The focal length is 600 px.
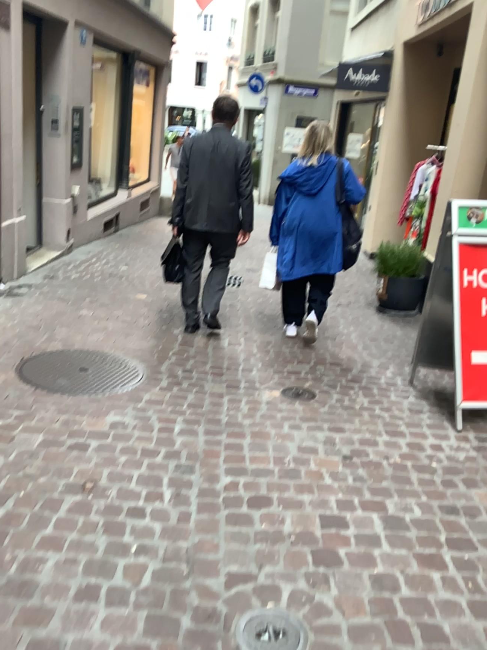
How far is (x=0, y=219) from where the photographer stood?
15.3 feet

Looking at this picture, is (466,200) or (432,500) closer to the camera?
(432,500)

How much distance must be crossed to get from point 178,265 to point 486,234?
2.06 m

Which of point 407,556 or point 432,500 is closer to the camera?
point 407,556

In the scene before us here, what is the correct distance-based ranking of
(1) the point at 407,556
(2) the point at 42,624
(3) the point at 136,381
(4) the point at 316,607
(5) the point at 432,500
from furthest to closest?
(3) the point at 136,381 > (5) the point at 432,500 > (1) the point at 407,556 > (4) the point at 316,607 > (2) the point at 42,624

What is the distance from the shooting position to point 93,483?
2.34 metres

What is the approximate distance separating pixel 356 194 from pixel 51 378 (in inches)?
93.8

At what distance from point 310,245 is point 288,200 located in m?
0.36

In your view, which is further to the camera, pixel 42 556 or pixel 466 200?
pixel 466 200

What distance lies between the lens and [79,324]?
166 inches

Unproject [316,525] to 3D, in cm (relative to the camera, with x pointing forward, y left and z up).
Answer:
(220, -27, -73)

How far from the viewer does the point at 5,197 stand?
4724 mm

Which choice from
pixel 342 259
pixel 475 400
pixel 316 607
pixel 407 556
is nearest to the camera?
pixel 316 607

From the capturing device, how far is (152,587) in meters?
1.85

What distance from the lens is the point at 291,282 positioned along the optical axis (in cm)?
433

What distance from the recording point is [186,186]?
4.07 meters

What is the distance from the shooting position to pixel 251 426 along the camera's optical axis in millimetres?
2969

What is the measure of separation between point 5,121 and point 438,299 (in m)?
3.54

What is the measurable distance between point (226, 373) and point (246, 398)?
1.29 ft

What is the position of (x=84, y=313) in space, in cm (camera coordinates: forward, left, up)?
(449, 119, 9)

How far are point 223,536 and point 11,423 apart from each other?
3.95 ft

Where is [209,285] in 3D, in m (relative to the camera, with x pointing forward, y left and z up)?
(4.33, 0.25, 0.29)

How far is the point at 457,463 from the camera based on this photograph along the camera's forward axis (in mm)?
2740
